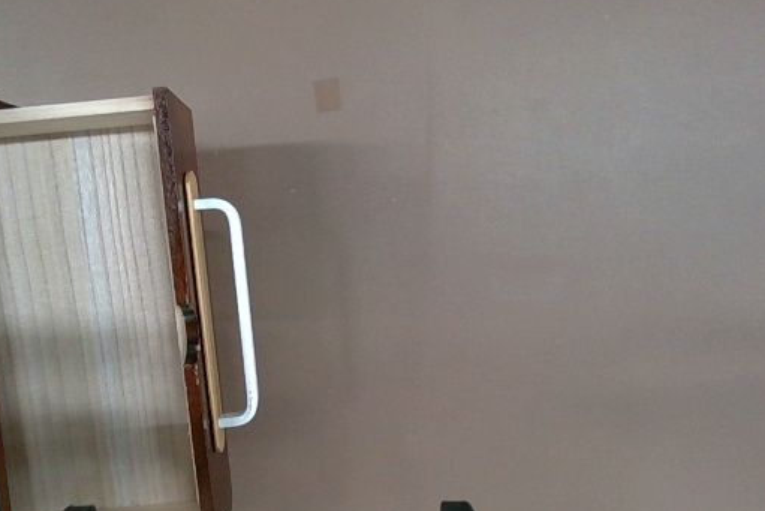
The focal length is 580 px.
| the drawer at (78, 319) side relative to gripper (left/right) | Left. |
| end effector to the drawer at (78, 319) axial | 27.0 cm. |
